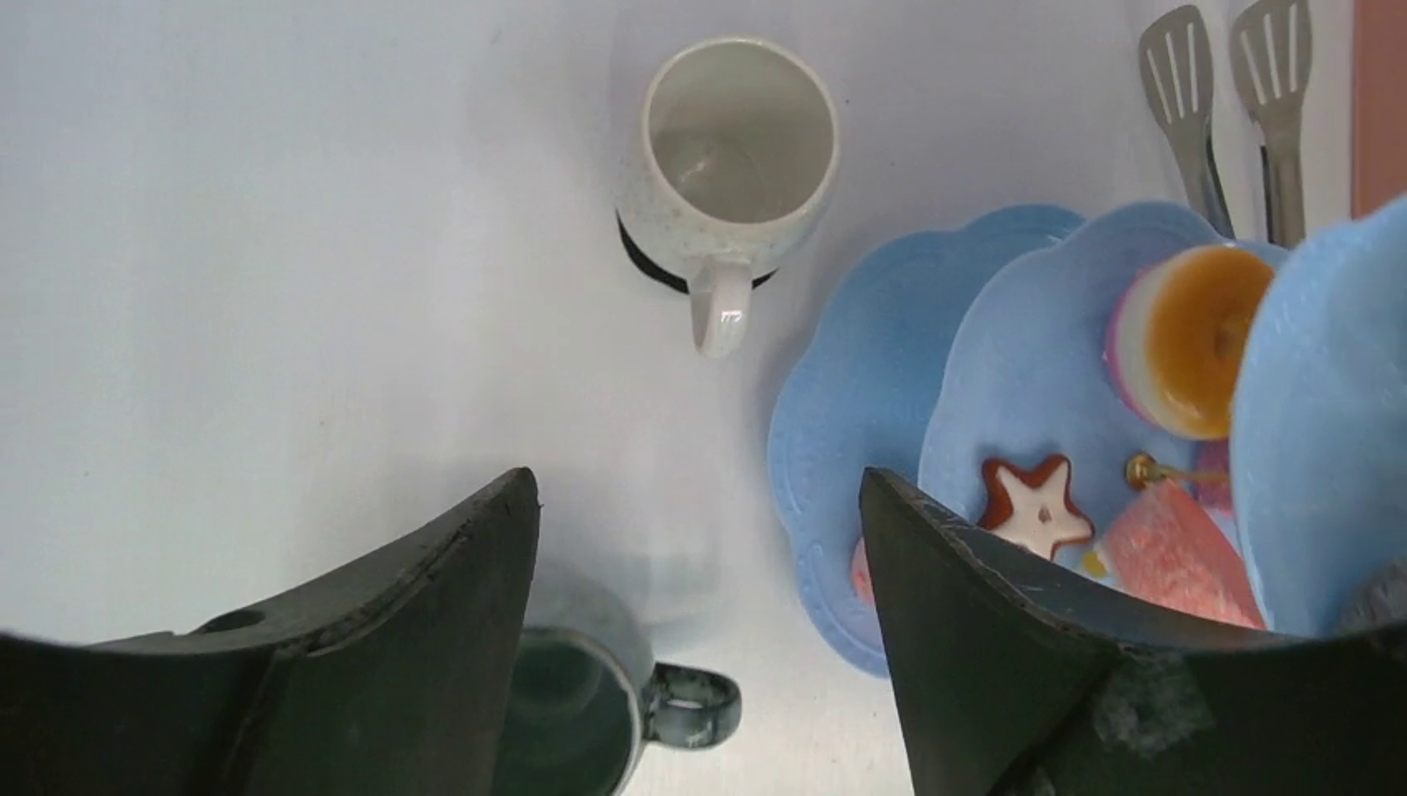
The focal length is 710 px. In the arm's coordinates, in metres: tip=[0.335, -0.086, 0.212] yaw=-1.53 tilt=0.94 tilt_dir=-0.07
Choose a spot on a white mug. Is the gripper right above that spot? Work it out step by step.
White mug: pixel (735, 153)
Spot straight below the gripper: (638, 455)
Offset right in the picture ≈ 0.046 m
Offset up in the picture ≈ 0.148 m
Picture right, in the arm's axes = (cos(yaw), sin(yaw)) = (cos(-1.53), sin(-1.53)) = (0.041, -0.999)
Picture up, in the arm's axes = (-sin(yaw), cos(yaw)) = (0.999, 0.041)
Move = offset right × picture right + offset up × picture up = 0.046 × (0.041, -0.999) + 0.148 × (0.999, 0.041) = (0.150, -0.040) m
New position = tip + move = (0.335, -0.086) + (0.150, -0.040) = (0.485, -0.126) m
Length of the move = √(0.150² + (-0.040)²) = 0.155 m
Lined up (within 0.02 m)? 0.155 ≥ 0.02, so no
